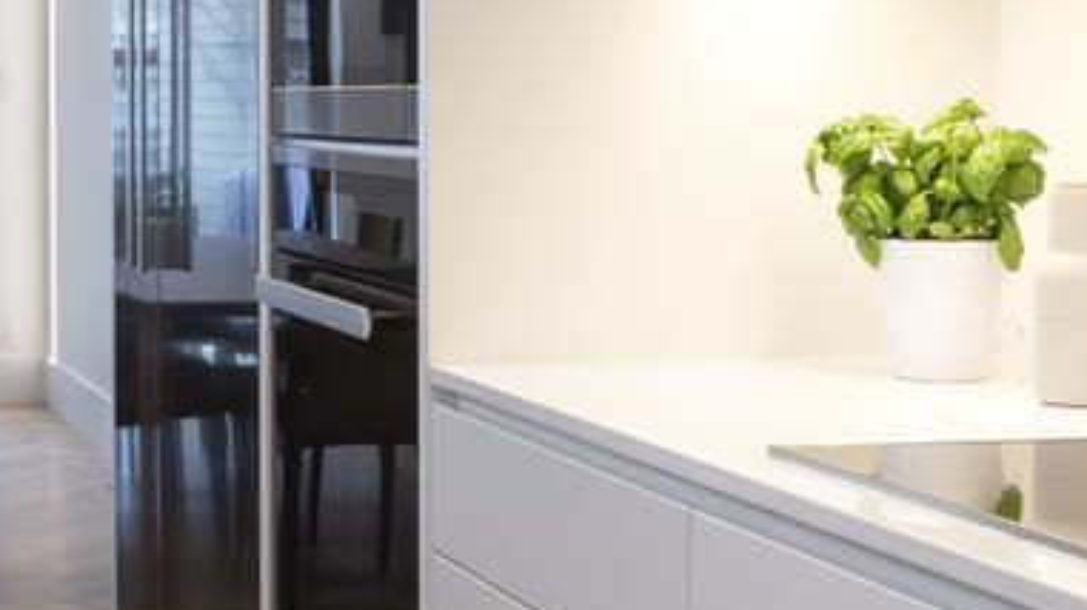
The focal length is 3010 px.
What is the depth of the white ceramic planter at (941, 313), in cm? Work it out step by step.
Edges: (941, 241), (941, 386)
Real size ~ 13.2 cm
Size in pixels = 386 - 241 = 145 px
Depth = focal length * real size / size in pixels = 3010 * 13.2 / 145 = 274.0 cm
